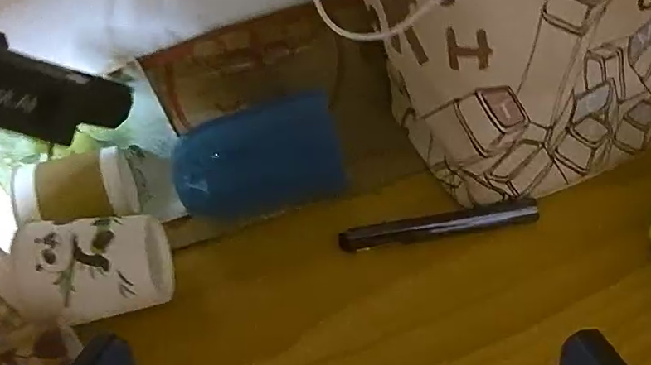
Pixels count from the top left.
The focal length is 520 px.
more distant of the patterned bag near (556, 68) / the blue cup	blue cup
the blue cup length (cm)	11
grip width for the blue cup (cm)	7
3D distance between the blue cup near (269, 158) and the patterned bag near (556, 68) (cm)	17
